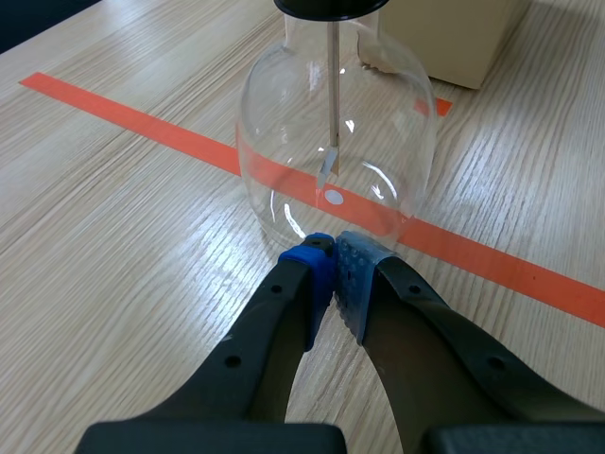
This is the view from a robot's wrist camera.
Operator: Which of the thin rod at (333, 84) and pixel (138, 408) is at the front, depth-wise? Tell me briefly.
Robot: The thin rod at (333, 84), by the look of it.
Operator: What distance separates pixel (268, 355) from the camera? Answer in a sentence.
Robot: It's about 8.0 cm away.
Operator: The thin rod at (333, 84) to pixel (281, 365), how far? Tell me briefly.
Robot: Best guess: 9.6 cm.
